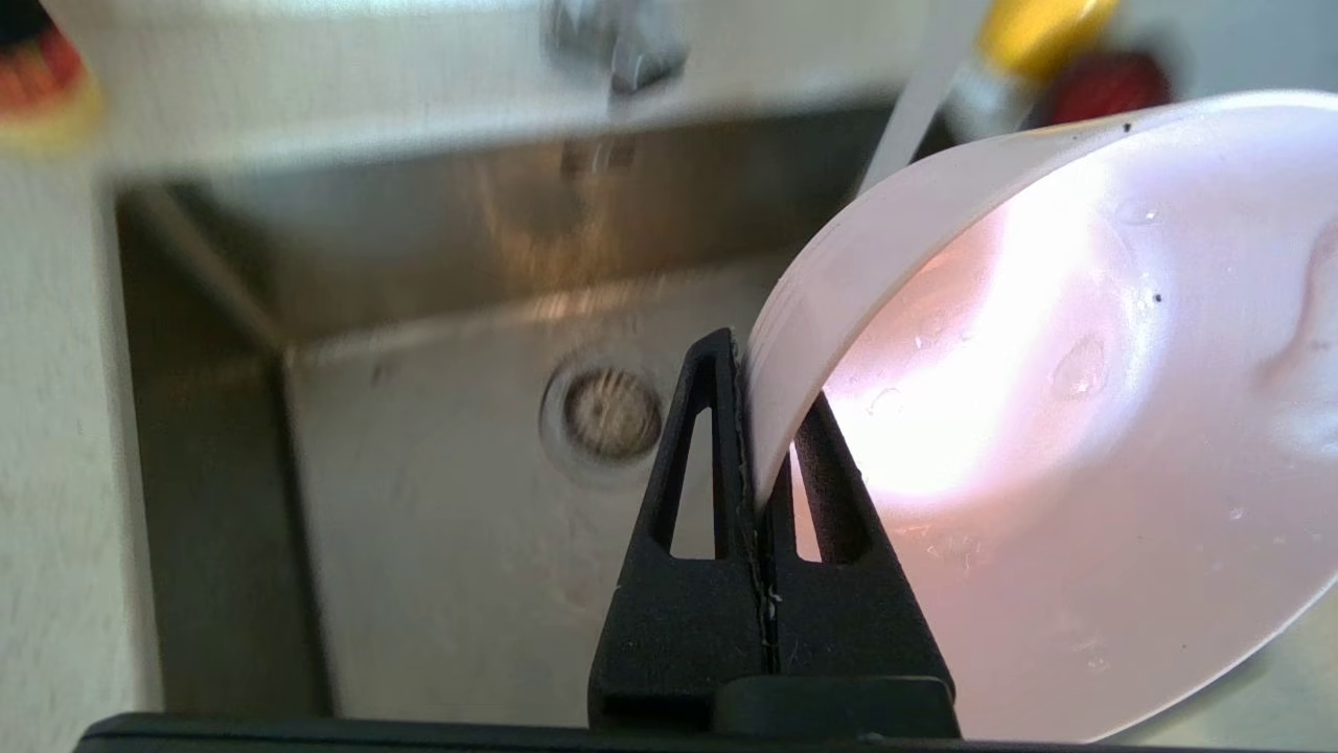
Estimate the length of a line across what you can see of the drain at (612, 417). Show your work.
Real size ≈ 8.2 cm
Opposite edges: (612, 368), (612, 461)
Apparent size = 461 - 368 = 93 px
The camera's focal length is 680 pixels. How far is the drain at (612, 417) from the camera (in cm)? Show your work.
Distance from the camera = focal length · real size / apparent size = 680 · 8.2 / 93 = 60.0 cm
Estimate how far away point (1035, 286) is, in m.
0.161
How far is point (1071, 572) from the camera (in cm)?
17.4
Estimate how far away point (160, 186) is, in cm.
35.6
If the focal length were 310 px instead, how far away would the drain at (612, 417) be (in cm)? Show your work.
Distance from the camera = focal length · real size / apparent size = 310 · 8.2 / 93 = 27.3 cm
